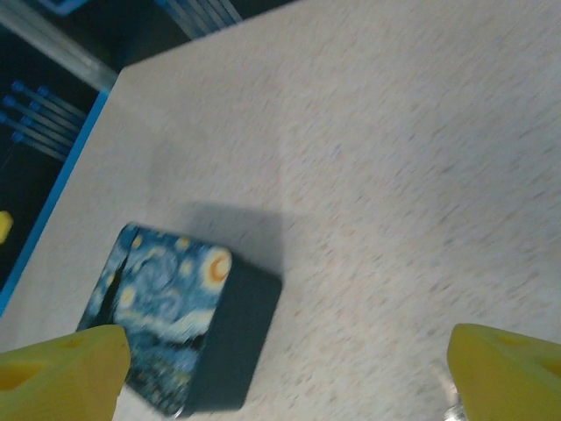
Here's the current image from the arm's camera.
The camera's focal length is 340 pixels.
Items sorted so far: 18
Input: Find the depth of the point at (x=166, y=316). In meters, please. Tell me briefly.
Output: About 0.278m from the camera.
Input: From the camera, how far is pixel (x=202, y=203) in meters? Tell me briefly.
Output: Roughly 0.429m from the viewpoint.
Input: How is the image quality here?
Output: The photo is rather dim and a bit blurry.
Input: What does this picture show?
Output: It shows a gripper's yellow fingers over a speckled pale surface with a dark box decorated with a Starry Night style painting.
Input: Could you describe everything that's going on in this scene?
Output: A dark box-shaped object with a swirling blue and yellow Starry Night style picture on its top sits on a pale speckled surface. Two yellow gripper fingers reach in from the lower corners, and a small shiny item is partly visible near the right one. Along the upper left there is a blue edge and a dark area with blue line markings.
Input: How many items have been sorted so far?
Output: 18 items
